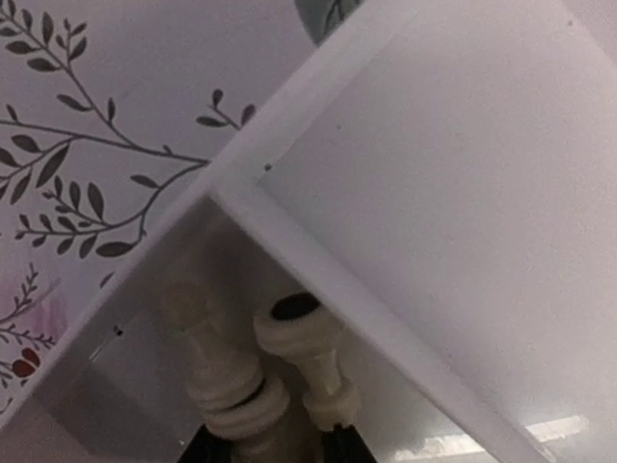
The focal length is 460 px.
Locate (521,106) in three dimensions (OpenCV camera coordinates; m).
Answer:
(0.044, -0.025, 0.085)

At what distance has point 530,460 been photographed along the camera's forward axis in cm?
9.8

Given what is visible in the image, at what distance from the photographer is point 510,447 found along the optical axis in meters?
0.10

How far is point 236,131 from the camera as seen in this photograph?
89mm

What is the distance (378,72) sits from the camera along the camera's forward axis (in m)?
0.09

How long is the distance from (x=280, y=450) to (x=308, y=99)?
0.233ft

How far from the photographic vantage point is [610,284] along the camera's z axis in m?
0.09

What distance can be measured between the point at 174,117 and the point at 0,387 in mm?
87

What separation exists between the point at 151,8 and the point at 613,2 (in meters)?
0.11

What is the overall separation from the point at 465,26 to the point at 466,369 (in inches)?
2.85

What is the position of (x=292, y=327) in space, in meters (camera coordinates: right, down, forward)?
(-0.003, 0.018, 0.084)

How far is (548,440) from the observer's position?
0.10 m

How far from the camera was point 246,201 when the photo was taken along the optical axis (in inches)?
3.51

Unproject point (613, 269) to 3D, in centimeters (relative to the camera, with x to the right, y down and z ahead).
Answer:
(7.1, 1.0, 9.0)

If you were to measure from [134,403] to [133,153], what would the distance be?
57 millimetres

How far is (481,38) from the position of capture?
0.08m

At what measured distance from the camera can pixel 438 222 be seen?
0.09m

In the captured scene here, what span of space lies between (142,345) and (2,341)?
4.2 centimetres
